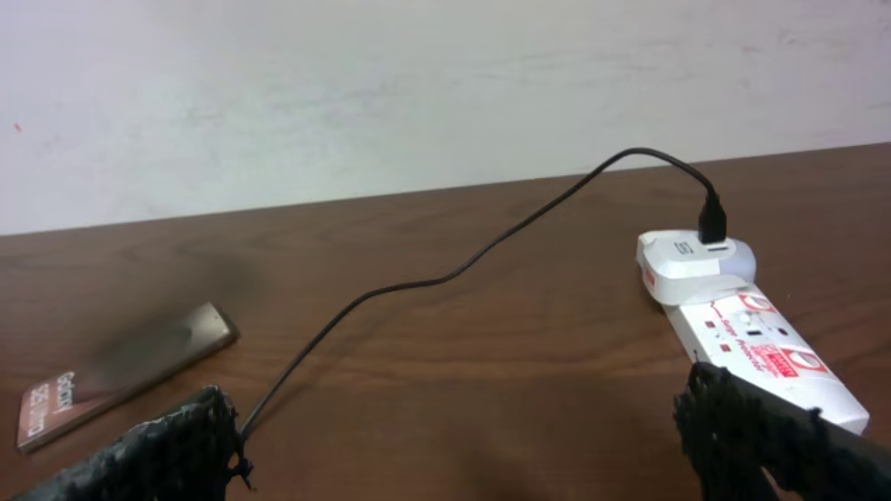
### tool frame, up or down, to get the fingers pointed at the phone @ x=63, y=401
Down

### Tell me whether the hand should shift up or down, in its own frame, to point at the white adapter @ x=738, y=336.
Down

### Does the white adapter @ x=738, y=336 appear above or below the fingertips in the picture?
Above

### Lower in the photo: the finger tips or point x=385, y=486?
Point x=385, y=486

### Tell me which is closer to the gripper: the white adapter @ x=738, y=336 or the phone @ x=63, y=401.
Nearer: the white adapter

